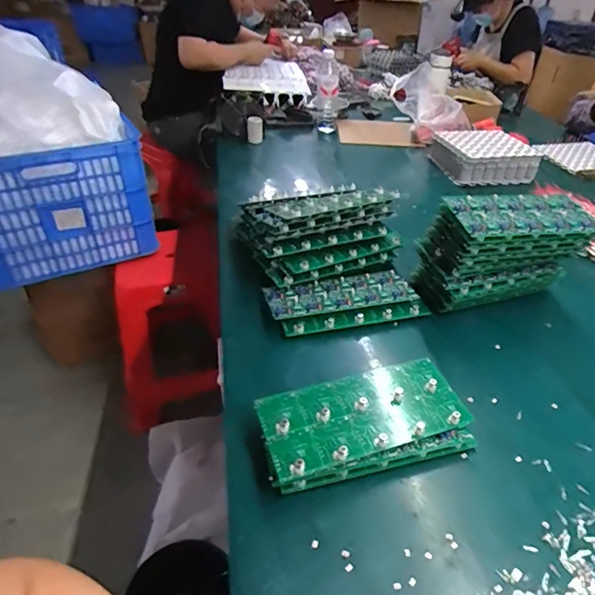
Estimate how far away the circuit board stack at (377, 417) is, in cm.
51.5
